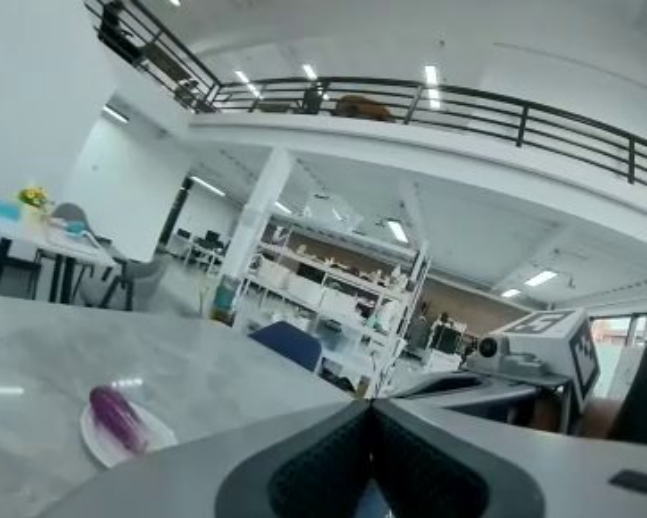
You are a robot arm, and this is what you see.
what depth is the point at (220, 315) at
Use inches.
117.2 in
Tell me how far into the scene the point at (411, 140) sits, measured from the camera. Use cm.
260.2 cm
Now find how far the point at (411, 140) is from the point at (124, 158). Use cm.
515.5 cm
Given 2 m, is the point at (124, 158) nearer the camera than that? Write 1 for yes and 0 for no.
0
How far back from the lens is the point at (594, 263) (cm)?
270.0 cm
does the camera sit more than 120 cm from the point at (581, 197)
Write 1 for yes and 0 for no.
1
